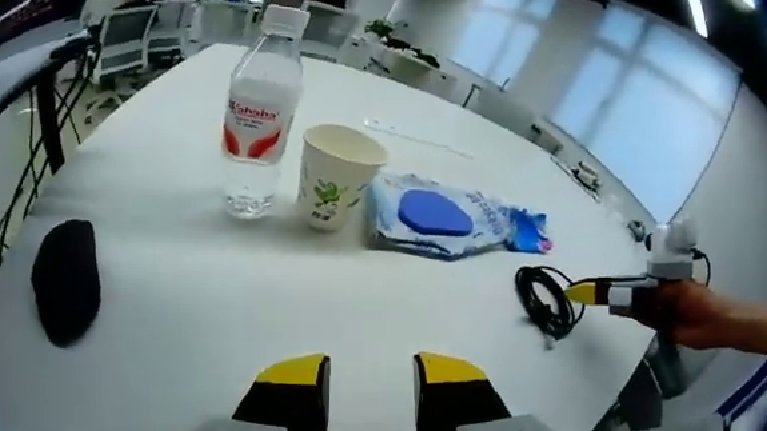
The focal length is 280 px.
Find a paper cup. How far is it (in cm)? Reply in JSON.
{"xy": [342, 160], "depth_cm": 20.6}
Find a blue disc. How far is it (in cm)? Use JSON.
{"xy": [424, 211], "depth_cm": 33.0}
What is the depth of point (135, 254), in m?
0.162
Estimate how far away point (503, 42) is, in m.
2.840
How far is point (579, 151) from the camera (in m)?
2.055
